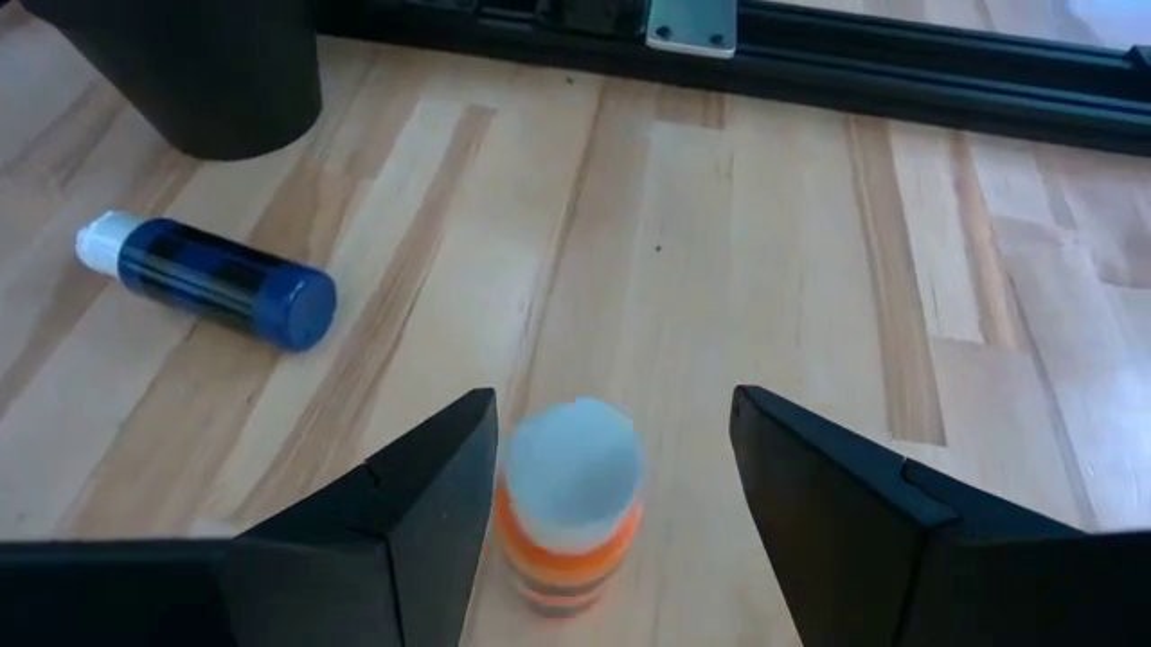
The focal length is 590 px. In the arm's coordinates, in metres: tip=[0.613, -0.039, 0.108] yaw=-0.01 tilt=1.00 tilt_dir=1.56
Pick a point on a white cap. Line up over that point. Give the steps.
White cap: at (101, 236)
Where the gripper would land: (627, 438)
Gap right in the image ≈ -0.195 m
Gap up in the image ≈ 0.111 m
Image right, in the arm's axes = (cos(yaw), sin(yaw)) = (cos(-0.01), sin(-0.01)) = (1.000, -0.010)
Image up, in the arm's axes = (-sin(yaw), cos(yaw)) = (0.010, 1.000)
Move = gap right × image right + gap up × image up = -0.195 × (1.000, -0.010) + 0.111 × (0.010, 1.000) = (-0.194, 0.113) m
Target = tip + move = (0.613, -0.039) + (-0.194, 0.113) = (0.419, 0.074) m
Distance to move = √((-0.194)² + 0.113²) = 0.225 m
Lined up before moving (within 0.02 m)? 0.225 ≥ 0.02, so no
